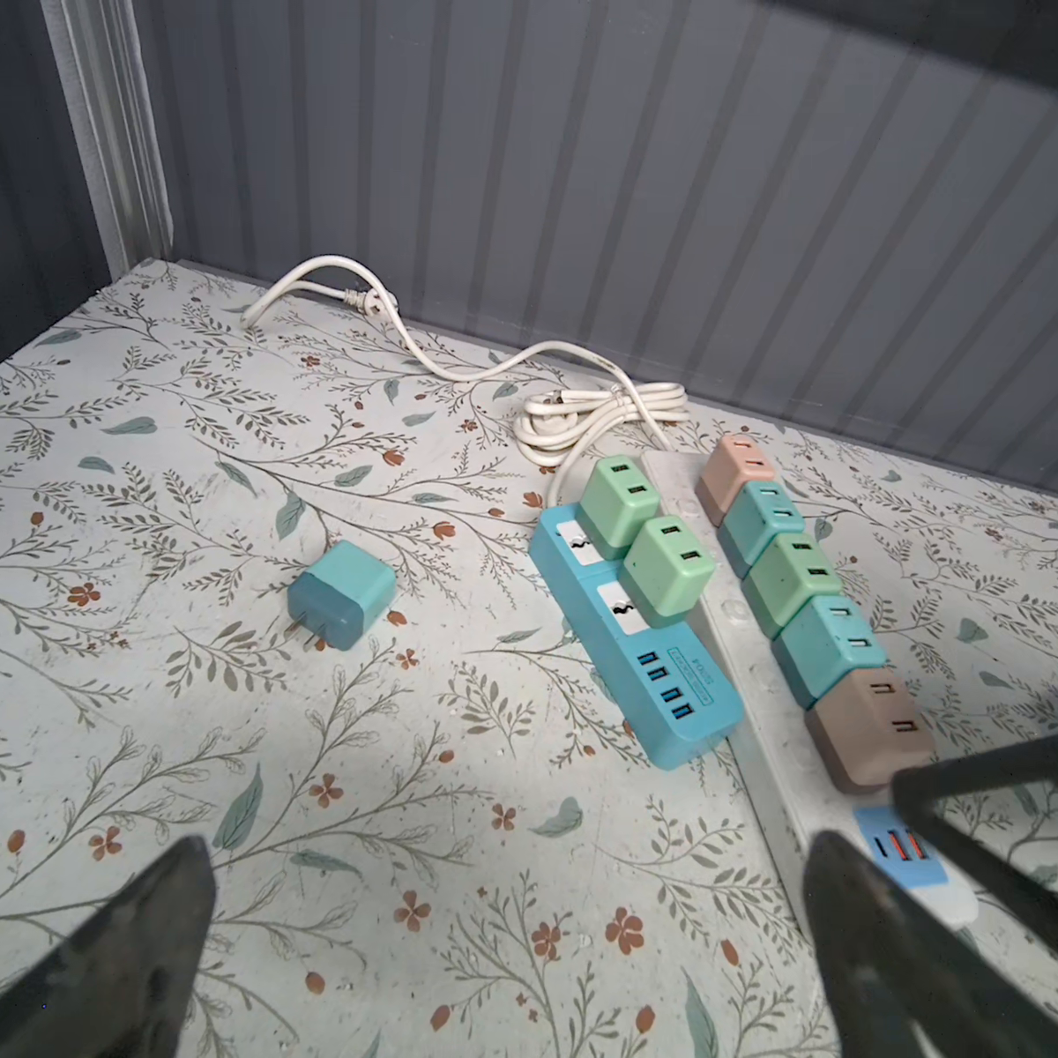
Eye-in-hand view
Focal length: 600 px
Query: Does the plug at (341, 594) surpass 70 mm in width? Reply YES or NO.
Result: NO
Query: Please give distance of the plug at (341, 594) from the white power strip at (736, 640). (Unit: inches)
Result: 8.8
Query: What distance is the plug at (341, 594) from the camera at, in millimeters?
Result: 315
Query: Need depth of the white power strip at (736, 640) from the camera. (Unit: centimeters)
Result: 34.5
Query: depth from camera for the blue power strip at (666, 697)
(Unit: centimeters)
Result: 31.1
